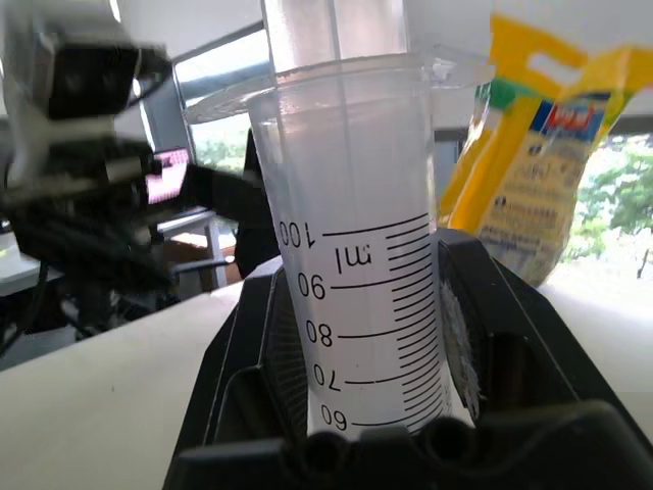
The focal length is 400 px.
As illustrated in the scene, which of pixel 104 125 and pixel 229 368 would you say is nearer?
pixel 229 368

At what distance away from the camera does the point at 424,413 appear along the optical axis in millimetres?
89

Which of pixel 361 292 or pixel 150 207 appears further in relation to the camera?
pixel 150 207

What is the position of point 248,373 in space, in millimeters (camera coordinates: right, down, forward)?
(-12, 20, 63)

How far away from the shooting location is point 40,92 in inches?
6.53

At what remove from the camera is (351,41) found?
0.074m

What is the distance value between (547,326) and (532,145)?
1.032ft

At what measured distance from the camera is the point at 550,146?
329 mm

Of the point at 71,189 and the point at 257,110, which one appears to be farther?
the point at 71,189

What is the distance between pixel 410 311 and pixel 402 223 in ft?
0.061

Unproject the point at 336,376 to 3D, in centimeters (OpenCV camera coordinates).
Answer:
(0.3, 2.8, 8.6)

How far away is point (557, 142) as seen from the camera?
328 mm

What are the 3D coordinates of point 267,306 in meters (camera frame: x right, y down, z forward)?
(-0.011, 0.012, 0.077)

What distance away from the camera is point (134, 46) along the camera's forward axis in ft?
0.564

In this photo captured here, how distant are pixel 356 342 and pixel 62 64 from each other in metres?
0.164

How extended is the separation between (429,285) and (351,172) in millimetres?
29

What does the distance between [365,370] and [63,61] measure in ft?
0.551

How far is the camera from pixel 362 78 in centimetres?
7.2

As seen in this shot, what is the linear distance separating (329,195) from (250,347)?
0.101ft

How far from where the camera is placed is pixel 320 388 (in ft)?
0.296

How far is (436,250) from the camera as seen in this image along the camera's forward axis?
0.084 metres
